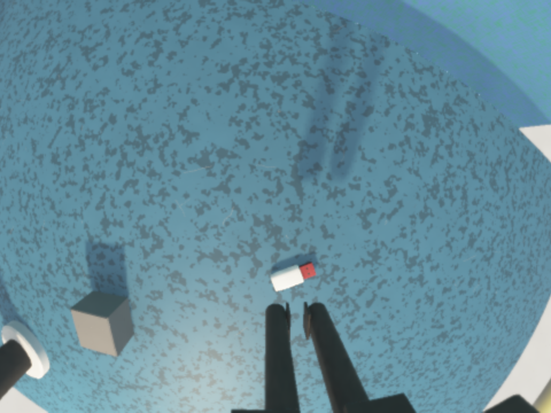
Input: I want to know how far the plug at column 292, row 275 is from the camera. Roughly is fine.
Output: Close to 21 cm.
Input: the depth at the block at column 103, row 322? Roughly is fine.
Output: Depth: 17 cm.
Input: I'd like to know which is nearer the camera: the surface at column 78, row 133 or the surface at column 324, row 408.
Output: the surface at column 78, row 133
Input: What's the distance to the surface at column 158, row 38 from the camera position? Roughly is fine.
Output: I'd say 19 cm.
Input: Let me know the depth of the surface at column 534, row 132. Roughly is fine.
Output: 103 cm from the camera.
